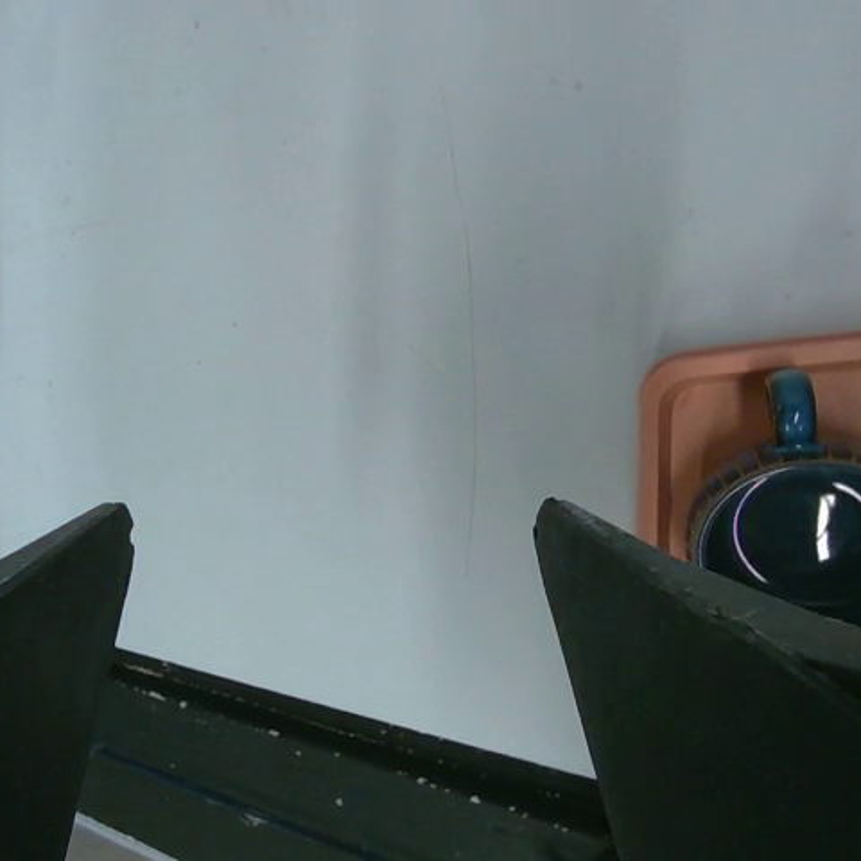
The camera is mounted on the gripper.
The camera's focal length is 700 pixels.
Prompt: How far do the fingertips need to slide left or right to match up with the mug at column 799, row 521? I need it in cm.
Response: Right by 16.9 cm

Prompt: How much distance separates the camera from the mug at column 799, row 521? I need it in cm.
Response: 25.3 cm

